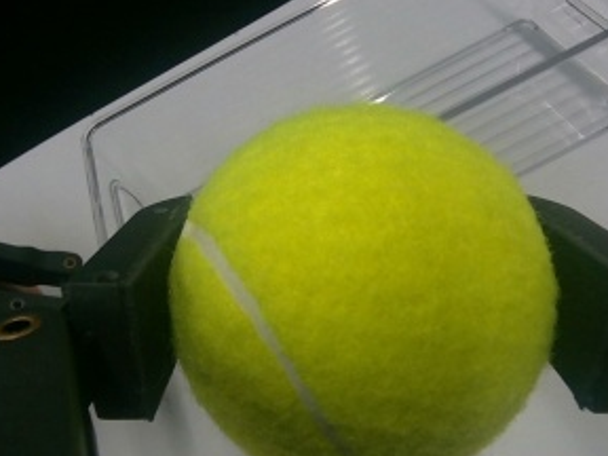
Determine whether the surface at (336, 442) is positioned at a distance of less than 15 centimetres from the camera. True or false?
True.
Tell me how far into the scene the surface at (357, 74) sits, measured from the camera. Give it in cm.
29 centimetres.
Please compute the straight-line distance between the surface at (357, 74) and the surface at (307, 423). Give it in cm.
26 centimetres.
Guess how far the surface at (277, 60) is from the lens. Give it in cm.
32 centimetres.
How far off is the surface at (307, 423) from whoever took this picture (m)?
0.07 metres.
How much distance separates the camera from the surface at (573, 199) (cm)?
22 centimetres.
